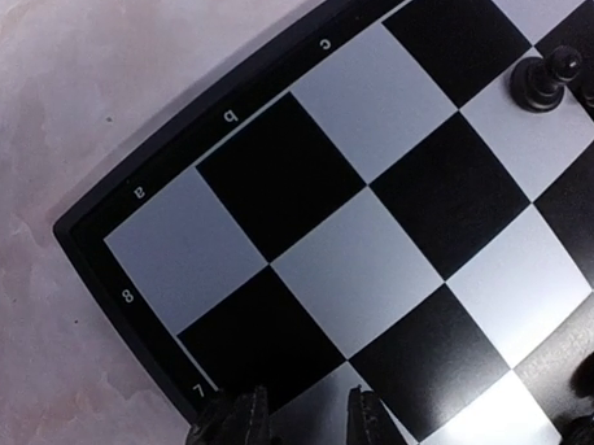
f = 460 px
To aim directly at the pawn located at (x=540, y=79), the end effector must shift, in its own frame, up.
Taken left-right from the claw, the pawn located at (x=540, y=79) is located 6.0 cm right.
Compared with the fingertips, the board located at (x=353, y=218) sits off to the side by 1.2 cm right.
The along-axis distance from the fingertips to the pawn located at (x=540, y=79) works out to 4.3 cm.
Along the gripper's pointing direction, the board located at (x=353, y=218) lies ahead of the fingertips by 3.6 cm.
